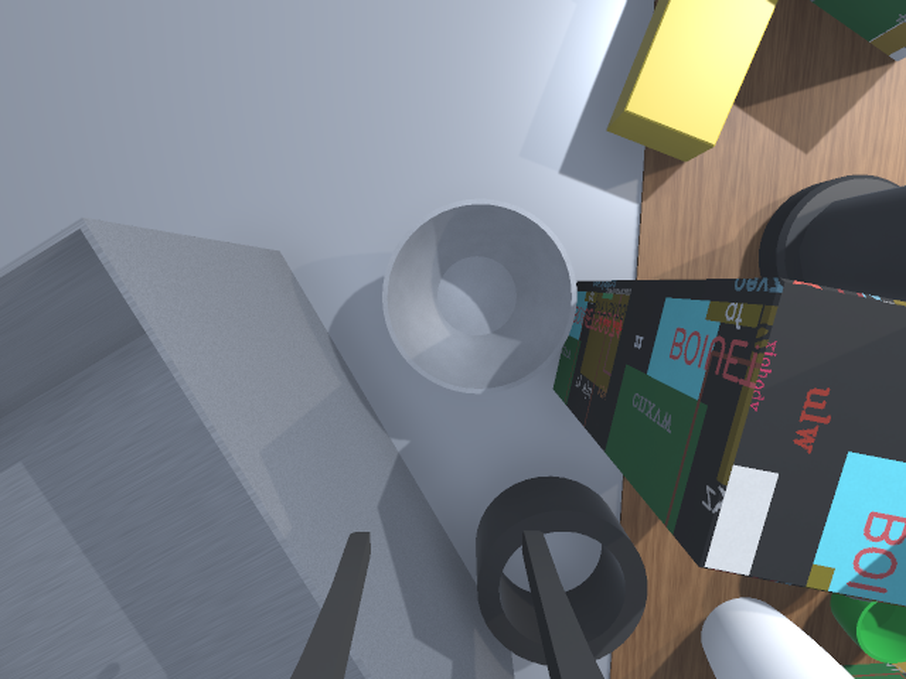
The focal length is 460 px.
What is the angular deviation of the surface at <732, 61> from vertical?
90 degrees.
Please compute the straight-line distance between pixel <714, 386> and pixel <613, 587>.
23 cm.
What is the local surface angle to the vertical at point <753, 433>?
90 degrees.
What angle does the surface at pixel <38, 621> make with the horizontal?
0 degrees.
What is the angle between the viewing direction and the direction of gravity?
7 degrees.
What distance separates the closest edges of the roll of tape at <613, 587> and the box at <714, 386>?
6 cm.
